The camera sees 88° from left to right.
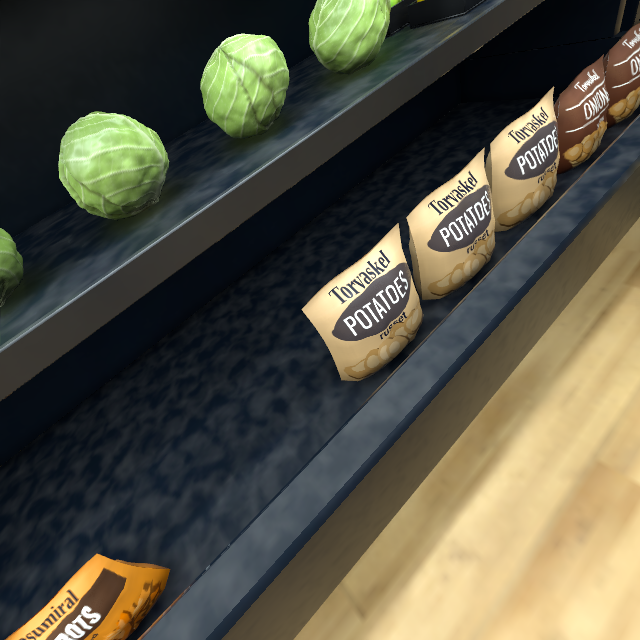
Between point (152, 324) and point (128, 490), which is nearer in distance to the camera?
point (128, 490)

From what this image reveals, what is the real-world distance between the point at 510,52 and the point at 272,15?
871 mm

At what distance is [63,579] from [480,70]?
1926 mm

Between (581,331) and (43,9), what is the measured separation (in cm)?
138.9

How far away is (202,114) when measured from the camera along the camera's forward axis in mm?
843

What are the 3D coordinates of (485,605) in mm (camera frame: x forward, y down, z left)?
(611, 528, -306)

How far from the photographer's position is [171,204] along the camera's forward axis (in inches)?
18.83

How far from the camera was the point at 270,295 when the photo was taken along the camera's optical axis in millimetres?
970

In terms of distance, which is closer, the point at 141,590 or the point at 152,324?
the point at 141,590

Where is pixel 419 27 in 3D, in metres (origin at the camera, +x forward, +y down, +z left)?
(0.686, -0.607, -0.207)

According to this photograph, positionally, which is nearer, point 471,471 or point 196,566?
point 196,566

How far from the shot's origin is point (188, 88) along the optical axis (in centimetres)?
80.3

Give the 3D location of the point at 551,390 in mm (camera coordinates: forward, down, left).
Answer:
(815, 174, -571)

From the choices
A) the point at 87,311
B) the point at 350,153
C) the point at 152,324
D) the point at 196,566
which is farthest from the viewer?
the point at 350,153

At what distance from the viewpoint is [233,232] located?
1.019 m

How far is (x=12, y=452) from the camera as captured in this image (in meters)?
0.887

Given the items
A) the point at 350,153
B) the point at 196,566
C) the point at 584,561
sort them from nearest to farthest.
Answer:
1. the point at 196,566
2. the point at 584,561
3. the point at 350,153

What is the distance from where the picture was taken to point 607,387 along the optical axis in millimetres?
777

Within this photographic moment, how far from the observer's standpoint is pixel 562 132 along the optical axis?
0.811 metres

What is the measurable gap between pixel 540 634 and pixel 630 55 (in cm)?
130.3

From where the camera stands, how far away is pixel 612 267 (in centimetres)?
98.1

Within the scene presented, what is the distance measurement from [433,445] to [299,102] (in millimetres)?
672

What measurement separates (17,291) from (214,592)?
0.483 metres
